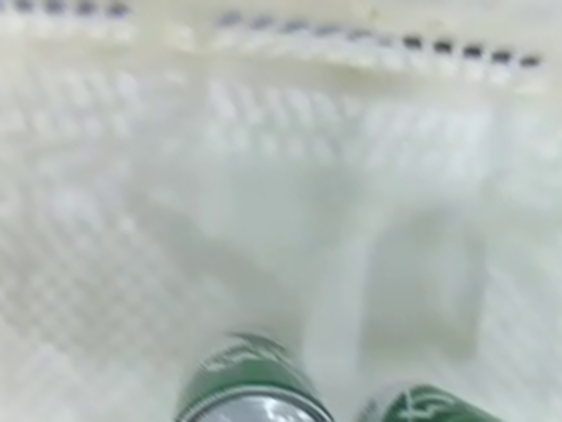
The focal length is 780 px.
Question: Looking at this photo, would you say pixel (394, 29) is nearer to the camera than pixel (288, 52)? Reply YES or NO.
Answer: YES

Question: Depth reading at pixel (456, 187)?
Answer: 33.9 cm

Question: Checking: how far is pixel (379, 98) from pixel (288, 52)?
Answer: 4.6 cm

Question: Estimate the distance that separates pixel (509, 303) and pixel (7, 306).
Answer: 22.1 cm

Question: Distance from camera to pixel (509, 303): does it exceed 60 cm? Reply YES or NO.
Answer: NO

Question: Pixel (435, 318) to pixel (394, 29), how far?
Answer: 13.7 cm

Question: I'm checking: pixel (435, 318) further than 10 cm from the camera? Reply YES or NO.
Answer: YES

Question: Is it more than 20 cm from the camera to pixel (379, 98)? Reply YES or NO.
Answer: YES

